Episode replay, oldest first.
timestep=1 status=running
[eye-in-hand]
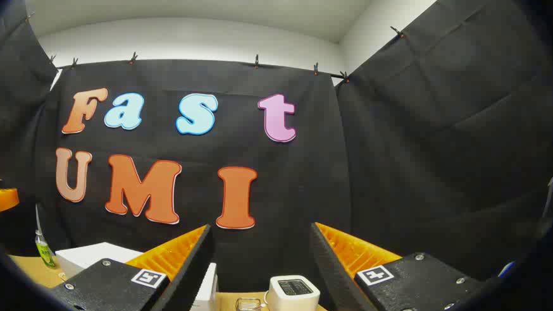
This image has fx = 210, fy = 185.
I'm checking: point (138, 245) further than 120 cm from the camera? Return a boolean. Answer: false
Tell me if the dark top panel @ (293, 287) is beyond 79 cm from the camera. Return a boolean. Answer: false
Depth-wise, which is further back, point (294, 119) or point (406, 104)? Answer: point (294, 119)
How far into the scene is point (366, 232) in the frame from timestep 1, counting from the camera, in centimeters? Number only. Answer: 76.1
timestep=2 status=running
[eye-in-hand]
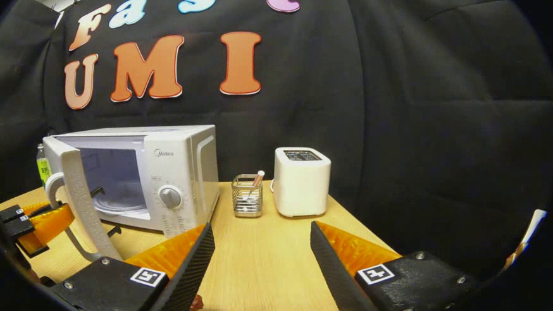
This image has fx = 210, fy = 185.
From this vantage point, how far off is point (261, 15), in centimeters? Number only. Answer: 64.1
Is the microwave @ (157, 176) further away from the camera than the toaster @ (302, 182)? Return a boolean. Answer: false
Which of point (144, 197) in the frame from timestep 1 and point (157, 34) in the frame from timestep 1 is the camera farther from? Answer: point (157, 34) in the frame from timestep 1
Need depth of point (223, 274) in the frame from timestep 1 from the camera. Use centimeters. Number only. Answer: 66.0
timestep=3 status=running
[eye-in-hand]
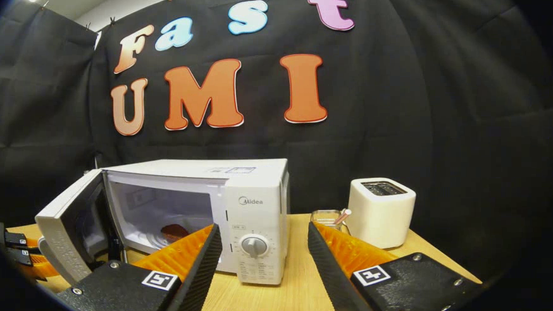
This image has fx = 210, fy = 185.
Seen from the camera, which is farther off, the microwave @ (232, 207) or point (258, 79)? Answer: point (258, 79)
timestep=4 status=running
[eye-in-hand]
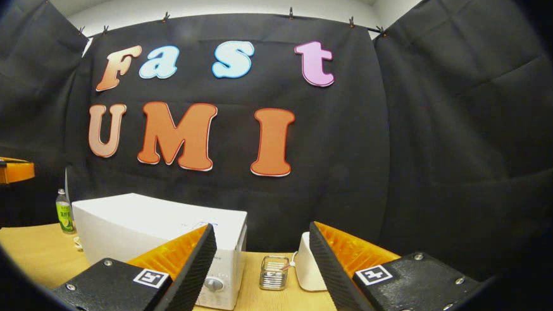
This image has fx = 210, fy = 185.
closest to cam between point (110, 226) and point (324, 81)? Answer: point (110, 226)
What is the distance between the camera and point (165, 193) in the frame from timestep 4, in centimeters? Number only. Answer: 72.1
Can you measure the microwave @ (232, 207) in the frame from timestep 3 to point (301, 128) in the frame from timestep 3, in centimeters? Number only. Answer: 49.2
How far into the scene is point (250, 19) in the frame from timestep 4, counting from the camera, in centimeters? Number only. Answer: 81.7
